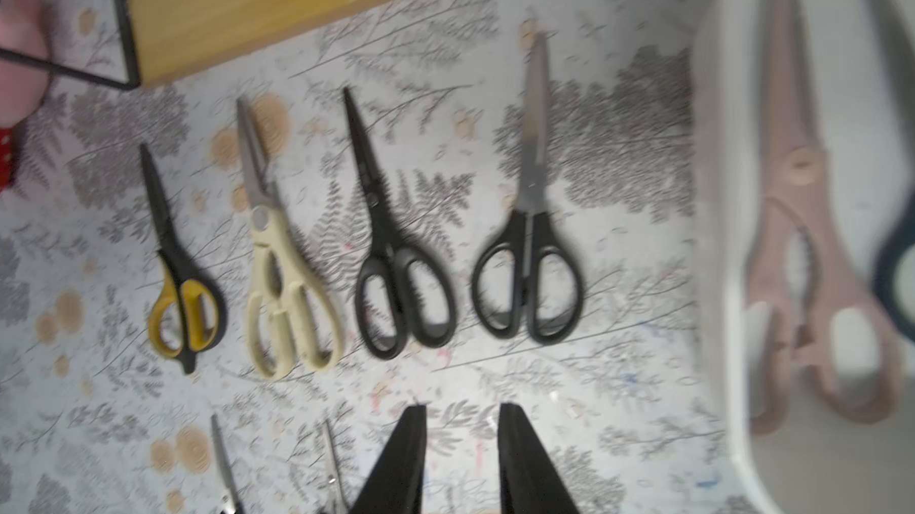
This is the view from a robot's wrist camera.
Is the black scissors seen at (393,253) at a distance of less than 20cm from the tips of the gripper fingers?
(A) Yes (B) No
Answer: A
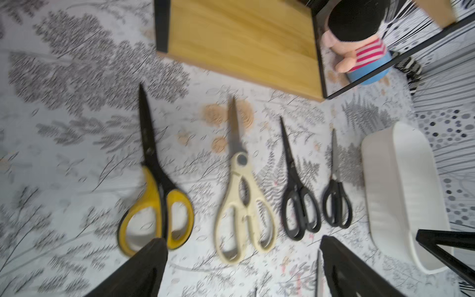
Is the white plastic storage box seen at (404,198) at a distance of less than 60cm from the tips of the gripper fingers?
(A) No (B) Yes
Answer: B
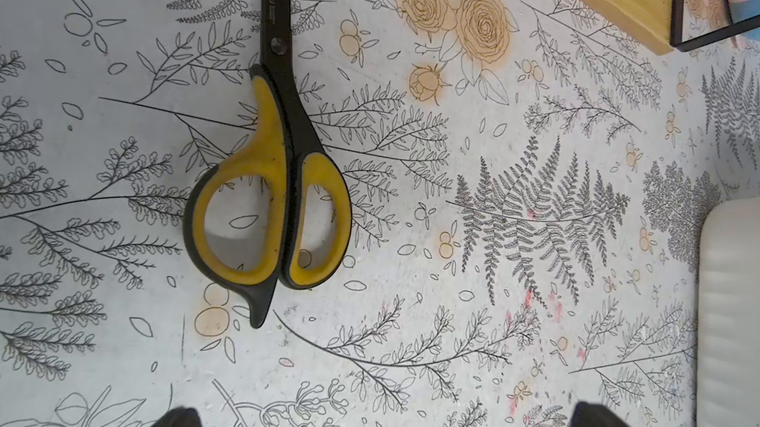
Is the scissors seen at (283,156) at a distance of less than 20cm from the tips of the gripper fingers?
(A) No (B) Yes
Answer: B
